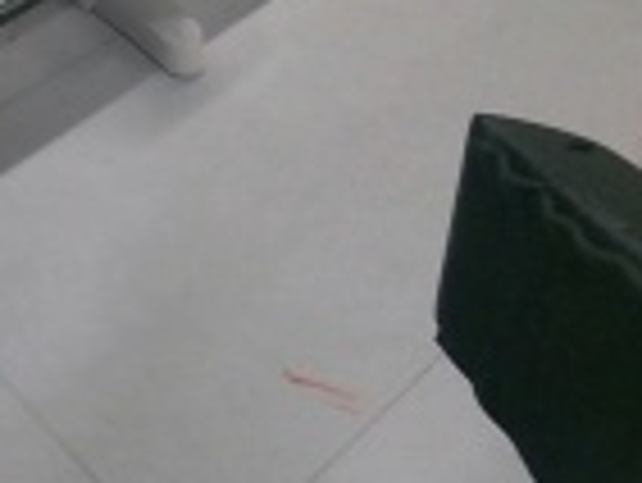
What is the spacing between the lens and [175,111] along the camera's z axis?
7.85 inches

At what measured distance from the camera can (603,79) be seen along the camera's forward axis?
23.6cm

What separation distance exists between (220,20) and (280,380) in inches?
3.42

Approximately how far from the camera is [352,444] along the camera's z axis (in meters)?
0.17

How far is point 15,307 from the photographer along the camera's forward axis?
165mm

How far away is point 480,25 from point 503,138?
0.449ft

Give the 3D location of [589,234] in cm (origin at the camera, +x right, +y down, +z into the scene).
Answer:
(2.2, 0.0, 9.4)

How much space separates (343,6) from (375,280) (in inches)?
2.85

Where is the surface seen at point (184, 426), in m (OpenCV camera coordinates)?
(-0.023, 0.030, 0.161)

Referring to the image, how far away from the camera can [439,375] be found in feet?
0.59

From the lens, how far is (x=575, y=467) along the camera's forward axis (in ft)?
0.32

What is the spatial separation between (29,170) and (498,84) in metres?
0.10

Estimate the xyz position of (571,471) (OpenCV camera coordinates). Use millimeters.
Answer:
(22, 21, 97)

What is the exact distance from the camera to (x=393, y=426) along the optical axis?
173 millimetres

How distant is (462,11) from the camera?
239 millimetres

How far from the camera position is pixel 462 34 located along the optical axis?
23.4cm

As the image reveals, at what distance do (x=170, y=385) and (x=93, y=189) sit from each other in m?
0.04

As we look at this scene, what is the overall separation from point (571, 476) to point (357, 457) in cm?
7.3
